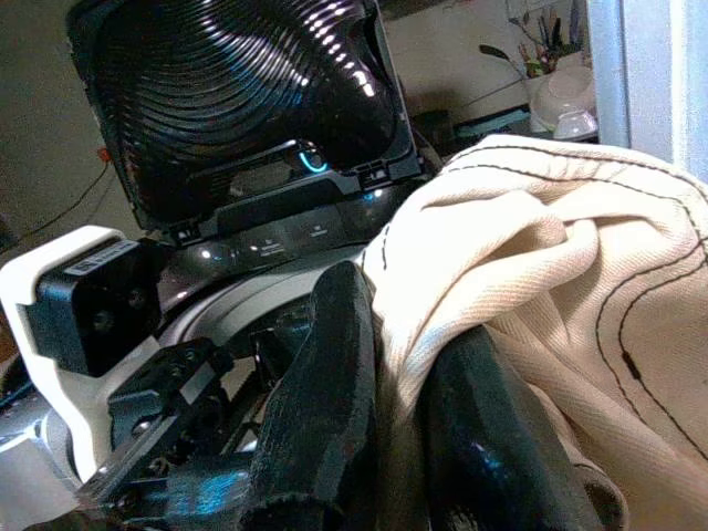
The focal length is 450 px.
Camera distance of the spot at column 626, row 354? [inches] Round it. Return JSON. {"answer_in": 4}
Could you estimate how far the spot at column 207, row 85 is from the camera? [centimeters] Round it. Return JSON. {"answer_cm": 66}
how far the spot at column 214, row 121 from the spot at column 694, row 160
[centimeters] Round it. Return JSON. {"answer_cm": 62}
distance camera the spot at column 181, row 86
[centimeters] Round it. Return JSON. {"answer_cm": 67}
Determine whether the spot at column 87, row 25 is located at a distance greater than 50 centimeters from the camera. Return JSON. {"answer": true}
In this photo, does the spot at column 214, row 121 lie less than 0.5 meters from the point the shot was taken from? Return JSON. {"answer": false}
